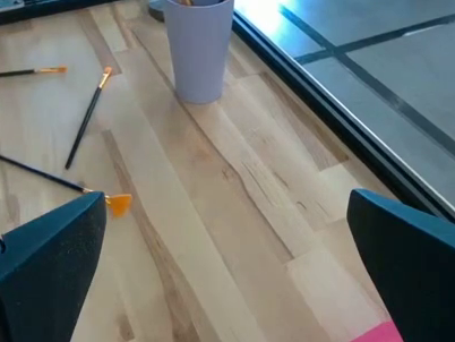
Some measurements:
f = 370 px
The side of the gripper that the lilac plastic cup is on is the left.
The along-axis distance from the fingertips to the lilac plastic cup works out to 288 mm.
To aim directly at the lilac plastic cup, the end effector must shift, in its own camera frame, up.
